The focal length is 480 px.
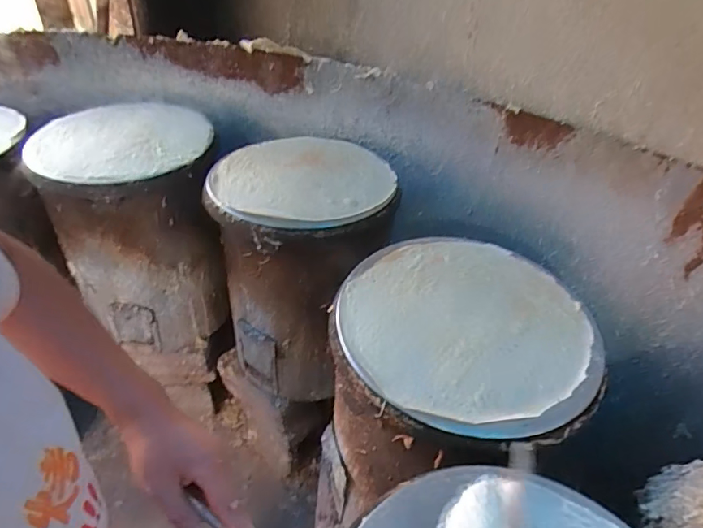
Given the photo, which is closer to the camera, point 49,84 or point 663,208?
point 663,208

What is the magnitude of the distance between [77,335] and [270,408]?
0.85 meters

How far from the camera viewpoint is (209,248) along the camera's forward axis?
1.15 metres

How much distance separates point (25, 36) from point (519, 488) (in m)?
1.60

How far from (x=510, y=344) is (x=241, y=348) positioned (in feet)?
2.32

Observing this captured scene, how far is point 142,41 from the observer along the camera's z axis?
140.2 centimetres

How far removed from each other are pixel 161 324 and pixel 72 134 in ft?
1.66

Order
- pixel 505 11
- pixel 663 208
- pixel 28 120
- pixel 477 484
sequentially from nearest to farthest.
pixel 477 484
pixel 663 208
pixel 505 11
pixel 28 120

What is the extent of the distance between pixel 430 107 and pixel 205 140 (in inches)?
20.73

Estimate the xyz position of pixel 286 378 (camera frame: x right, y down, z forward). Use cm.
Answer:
(-15.4, 26.9, 113.5)

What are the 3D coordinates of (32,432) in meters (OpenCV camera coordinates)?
(-0.182, 0.096, 0.274)

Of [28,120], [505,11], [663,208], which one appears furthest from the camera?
[28,120]

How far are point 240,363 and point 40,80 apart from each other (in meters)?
1.07

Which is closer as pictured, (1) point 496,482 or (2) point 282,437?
(1) point 496,482

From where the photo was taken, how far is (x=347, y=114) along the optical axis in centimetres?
124.8

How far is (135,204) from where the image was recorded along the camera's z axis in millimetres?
1020

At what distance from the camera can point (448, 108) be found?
1.07 meters

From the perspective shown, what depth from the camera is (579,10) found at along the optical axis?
87.7cm

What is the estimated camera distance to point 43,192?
1.03 m

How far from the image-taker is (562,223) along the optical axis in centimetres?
102.8

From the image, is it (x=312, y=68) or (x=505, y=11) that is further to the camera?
(x=312, y=68)

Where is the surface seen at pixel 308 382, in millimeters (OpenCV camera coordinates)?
(-102, 278, 1130)

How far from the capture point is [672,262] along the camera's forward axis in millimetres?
913
